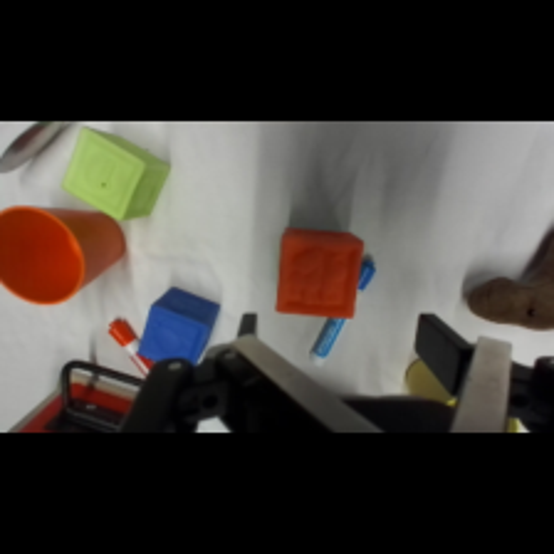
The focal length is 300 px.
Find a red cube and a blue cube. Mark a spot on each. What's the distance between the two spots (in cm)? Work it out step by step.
Red cube: at (320, 270), depth ≈ 22.3 cm
Blue cube: at (181, 325), depth ≈ 27.4 cm
Difference across the image ≈ 12.9 cm
Depth difference = 27.4 - 22.3 = 5.1 cm
Total distance = √(difference across the image² + depth difference²) = √(12.9² + 5.1²) = 13.9 cm
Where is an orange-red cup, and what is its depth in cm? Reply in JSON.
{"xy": [48, 255], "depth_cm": 27.5}
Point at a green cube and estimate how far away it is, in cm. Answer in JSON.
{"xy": [117, 176], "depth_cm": 24.1}
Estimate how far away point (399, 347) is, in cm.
32.0
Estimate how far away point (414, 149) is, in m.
0.268
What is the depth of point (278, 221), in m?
0.290
